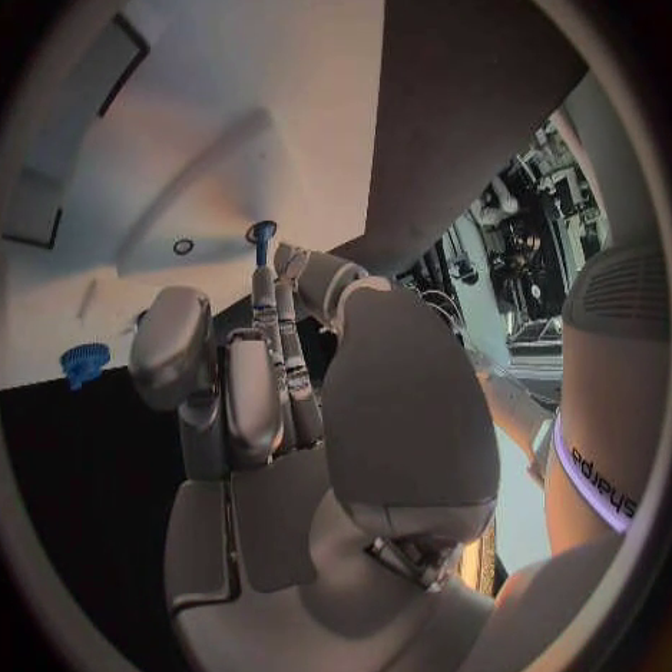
<question>Compute the depth of pixel 294,172 in camera coordinates. Give it in m.</question>
<answer>0.087</answer>
<question>Compute the depth of pixel 315,149 in camera coordinates. Give it in m.</question>
<answer>0.080</answer>
<question>Compute the depth of pixel 367,156 in camera coordinates. Give it in m.</question>
<answer>0.098</answer>
<question>Compute the depth of pixel 444,146 in camera coordinates. Give it in m.</question>
<answer>0.107</answer>
<question>Compute the depth of pixel 479,179 in camera coordinates. Give it in m.</question>
<answer>0.166</answer>
